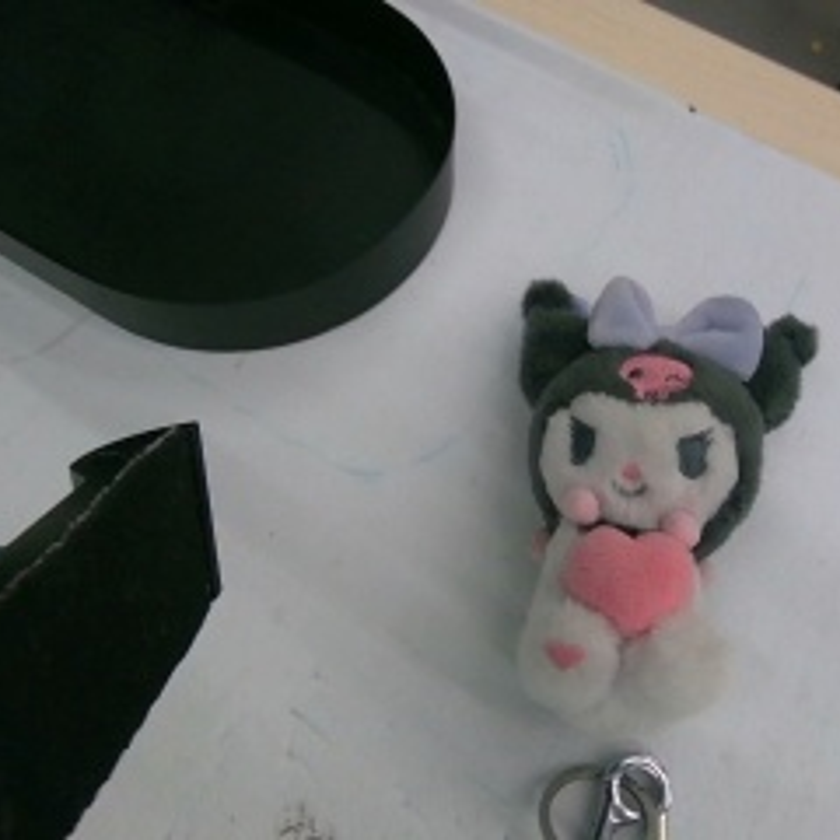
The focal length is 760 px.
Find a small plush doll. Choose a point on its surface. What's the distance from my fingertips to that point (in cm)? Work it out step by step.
Where the fingertips would meet: pixel (549, 463), depth ≈ 11.2 cm
Small plush doll: pixel (656, 400), depth ≈ 19.4 cm
Forward = object depth − fingertip depth = 19.4 − 11.2 = 8.2 cm
Right of the fingertips ≈ 3.4 cm
Down from the fingertips ≈ -1.1 cm
Straight-line distance = √(forward² + right² + down²) = √(8.2² + 3.4² + (-1.1)²) = 8.9 cm
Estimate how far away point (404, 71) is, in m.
0.30
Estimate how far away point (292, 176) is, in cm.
28.5
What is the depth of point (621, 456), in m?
0.19
